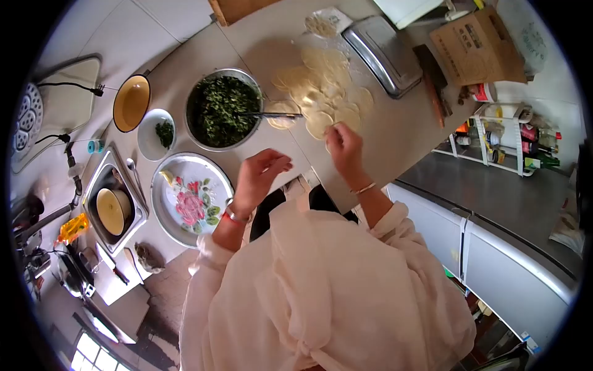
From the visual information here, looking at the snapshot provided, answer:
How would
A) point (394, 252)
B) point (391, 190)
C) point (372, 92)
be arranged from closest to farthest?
point (394, 252)
point (372, 92)
point (391, 190)

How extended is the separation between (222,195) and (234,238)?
231 millimetres

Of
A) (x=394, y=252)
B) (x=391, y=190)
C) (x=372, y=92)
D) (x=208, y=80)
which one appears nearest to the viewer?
(x=394, y=252)

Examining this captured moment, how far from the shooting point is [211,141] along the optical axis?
0.445m

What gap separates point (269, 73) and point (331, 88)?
7.24 inches

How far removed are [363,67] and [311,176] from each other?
394 mm

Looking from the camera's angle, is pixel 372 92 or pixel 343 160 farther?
pixel 372 92

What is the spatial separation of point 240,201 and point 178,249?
1.521 feet

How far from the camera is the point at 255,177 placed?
1.049ft

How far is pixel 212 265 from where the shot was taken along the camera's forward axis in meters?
0.316

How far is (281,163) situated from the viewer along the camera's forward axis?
0.341 meters

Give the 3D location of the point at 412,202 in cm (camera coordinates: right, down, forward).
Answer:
(60.2, 8.4, 91.7)

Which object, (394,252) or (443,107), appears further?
(443,107)

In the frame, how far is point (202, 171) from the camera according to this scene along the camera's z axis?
1.690ft

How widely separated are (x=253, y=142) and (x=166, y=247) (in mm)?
515

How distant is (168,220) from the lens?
0.537 meters

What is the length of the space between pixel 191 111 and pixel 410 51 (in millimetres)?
738

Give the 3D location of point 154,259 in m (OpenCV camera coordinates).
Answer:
(-0.583, 0.288, 0.542)

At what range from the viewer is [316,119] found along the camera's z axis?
0.515m

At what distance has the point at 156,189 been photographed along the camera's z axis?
1.610 ft

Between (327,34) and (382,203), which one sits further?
(327,34)

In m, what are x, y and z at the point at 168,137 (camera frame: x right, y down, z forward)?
(-0.396, -0.147, 0.448)

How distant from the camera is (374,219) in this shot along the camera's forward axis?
39.4 cm
